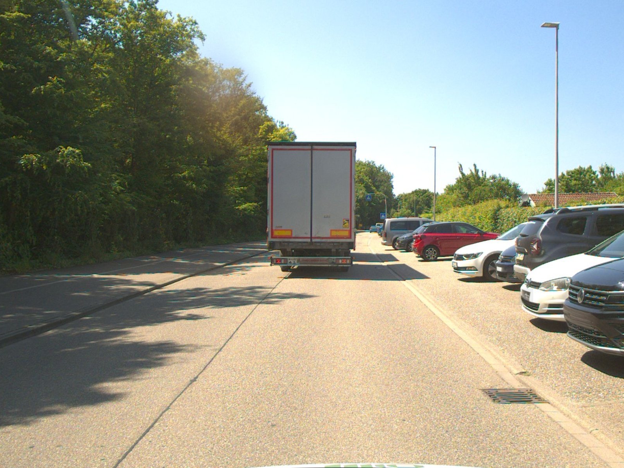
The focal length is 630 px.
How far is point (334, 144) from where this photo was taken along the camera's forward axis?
17.8 meters

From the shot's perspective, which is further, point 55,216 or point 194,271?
point 55,216

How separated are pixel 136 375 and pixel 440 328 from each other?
14.9ft

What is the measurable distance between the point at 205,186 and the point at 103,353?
3667 cm

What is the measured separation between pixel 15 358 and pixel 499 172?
41121 millimetres

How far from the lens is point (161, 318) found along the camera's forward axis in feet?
34.8

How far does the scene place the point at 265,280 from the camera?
16.7 metres

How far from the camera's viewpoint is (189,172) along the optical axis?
36.3 metres

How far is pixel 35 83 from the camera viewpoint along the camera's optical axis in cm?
2143

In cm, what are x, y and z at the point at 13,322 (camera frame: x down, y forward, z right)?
(131, 999, -462)

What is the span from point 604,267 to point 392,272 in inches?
504

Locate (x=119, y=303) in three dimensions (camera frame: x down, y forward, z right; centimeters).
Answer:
(136, 1313, -393)

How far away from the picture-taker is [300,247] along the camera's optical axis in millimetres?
19746

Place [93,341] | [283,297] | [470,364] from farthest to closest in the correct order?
[283,297], [93,341], [470,364]

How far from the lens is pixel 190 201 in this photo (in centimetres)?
4241

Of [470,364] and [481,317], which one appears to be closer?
[470,364]

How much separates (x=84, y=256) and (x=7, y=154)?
457cm

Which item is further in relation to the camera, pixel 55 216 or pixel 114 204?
pixel 114 204

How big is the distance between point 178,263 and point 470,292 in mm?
13501

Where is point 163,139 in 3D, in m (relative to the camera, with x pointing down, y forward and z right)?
(-4.52, 31.95, -7.43)

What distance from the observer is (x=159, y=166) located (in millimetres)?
33577

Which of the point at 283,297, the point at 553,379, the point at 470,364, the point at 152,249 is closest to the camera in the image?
the point at 553,379

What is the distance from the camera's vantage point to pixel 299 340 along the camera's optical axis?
8.25m
